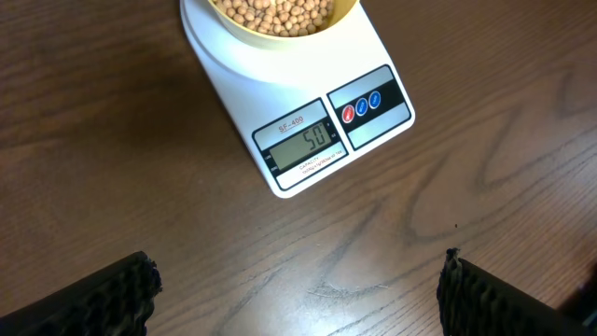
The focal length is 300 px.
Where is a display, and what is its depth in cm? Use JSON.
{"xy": [312, 138], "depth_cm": 25.5}
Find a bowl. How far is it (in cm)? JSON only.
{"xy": [259, 40], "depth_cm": 20.1}
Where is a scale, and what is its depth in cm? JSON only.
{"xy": [315, 101], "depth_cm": 25.5}
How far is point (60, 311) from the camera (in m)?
0.061
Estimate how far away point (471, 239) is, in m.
0.298
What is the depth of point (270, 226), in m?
0.260
